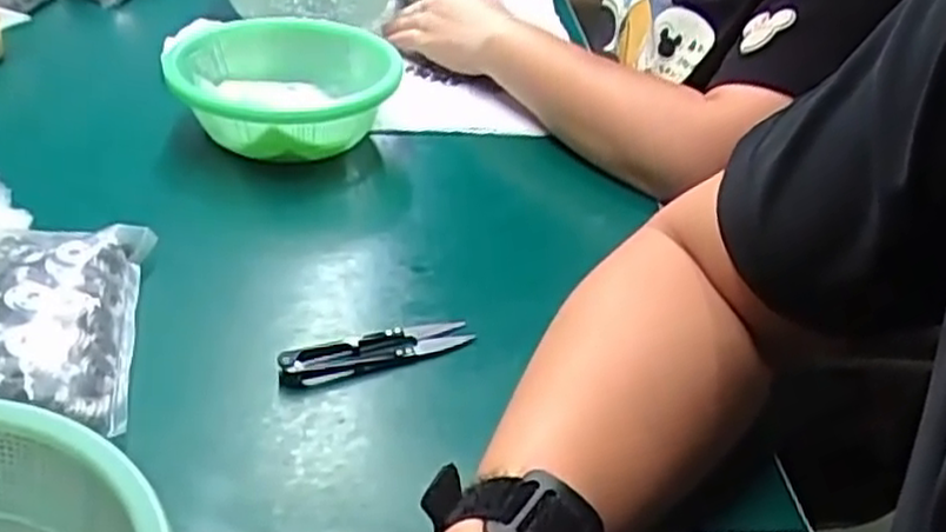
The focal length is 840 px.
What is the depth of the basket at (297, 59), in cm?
62.6
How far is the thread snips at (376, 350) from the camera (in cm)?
44.5
